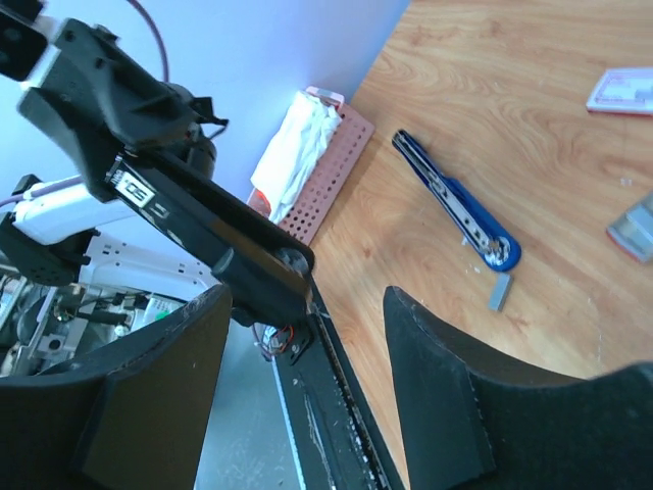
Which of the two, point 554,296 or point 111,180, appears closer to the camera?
point 111,180

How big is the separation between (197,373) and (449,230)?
41.5 centimetres

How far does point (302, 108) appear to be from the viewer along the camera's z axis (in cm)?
77.1

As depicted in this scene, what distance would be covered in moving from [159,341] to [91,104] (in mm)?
251

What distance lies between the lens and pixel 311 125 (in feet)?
2.185

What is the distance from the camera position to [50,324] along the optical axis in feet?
2.932

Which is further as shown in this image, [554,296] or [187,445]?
[554,296]

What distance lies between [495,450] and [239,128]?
2.772 ft

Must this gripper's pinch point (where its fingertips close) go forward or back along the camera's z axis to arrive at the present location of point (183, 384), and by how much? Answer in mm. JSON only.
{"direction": "back", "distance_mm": 50}

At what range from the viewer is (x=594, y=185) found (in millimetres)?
351

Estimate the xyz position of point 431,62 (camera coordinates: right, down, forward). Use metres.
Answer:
(0.172, -0.287, 0.631)

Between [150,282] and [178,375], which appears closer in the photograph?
[178,375]

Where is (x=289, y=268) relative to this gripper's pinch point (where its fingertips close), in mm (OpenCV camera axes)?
(-18, -1, 133)

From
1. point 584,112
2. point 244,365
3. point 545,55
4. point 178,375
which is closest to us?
point 178,375

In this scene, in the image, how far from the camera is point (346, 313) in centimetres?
58.8

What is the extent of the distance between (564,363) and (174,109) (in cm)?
35.4

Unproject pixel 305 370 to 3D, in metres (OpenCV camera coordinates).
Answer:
(-0.028, 0.199, 0.619)

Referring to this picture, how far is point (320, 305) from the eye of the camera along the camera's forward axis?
659 mm

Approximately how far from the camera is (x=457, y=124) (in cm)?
52.9

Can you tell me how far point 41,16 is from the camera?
0.274 m

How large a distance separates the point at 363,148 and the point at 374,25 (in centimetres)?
28.7

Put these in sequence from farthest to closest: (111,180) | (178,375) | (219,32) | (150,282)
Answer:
(219,32) > (150,282) > (111,180) > (178,375)

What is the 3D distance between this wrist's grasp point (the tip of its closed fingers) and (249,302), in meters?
0.135

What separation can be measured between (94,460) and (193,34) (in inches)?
31.62

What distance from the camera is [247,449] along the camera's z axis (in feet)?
2.240

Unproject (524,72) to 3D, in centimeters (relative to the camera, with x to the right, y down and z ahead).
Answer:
(23.6, -19.9, 46.1)

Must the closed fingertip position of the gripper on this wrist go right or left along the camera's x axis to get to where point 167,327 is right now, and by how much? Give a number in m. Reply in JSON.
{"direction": "left", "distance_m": 0.033}
